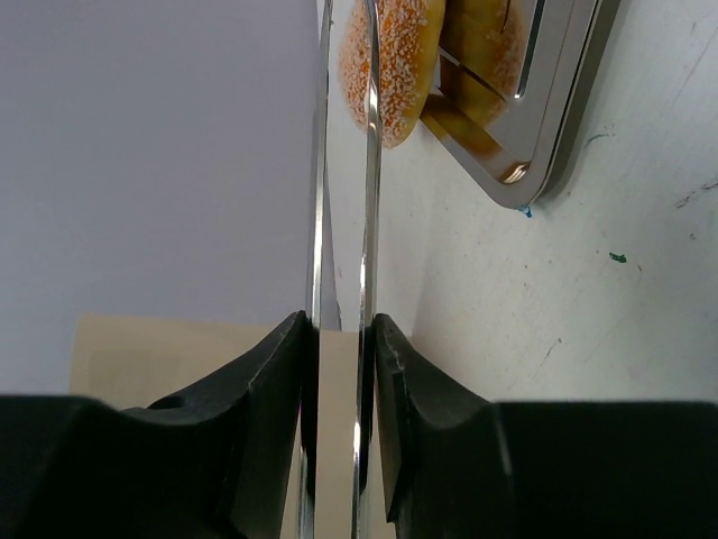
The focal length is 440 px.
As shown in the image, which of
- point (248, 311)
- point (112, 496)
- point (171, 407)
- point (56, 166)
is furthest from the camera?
point (248, 311)

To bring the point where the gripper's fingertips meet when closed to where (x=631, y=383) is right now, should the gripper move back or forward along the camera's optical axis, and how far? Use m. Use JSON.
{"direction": "forward", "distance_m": 0.025}

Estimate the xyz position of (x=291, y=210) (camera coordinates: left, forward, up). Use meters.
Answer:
(0.126, 0.815, 0.121)

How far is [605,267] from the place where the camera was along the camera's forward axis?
174 millimetres

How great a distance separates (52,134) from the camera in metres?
0.588

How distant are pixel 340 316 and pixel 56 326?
1.881 feet

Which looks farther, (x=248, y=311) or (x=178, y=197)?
(x=248, y=311)

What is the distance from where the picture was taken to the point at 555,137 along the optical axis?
0.170 metres

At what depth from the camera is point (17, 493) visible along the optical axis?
1.19 inches

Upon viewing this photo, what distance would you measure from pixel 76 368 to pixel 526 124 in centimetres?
33.8

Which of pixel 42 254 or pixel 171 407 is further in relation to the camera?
pixel 42 254

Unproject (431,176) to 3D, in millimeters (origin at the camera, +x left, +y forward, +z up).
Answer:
(-54, 327, 74)

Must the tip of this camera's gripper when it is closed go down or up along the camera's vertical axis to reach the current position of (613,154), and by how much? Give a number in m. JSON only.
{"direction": "up", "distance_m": 0.061}

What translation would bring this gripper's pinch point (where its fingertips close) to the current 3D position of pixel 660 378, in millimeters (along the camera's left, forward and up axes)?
(-117, 10, -21)

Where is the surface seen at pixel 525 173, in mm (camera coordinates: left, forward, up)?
(-75, 197, 46)

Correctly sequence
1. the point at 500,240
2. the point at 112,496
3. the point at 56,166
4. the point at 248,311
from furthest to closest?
the point at 248,311, the point at 56,166, the point at 500,240, the point at 112,496

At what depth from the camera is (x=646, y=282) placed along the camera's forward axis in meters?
0.156

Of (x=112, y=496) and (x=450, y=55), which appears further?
(x=450, y=55)

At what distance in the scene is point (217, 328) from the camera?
13.86 inches

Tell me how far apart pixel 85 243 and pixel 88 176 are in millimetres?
135

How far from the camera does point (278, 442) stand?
0.340 feet

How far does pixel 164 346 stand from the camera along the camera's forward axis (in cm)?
33.2

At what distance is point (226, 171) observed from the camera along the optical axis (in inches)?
28.01

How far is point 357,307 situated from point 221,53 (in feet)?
1.448

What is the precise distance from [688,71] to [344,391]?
30.2 cm

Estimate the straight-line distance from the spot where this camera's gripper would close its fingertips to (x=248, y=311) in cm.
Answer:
87.6

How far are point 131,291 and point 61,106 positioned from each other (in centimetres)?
37.1
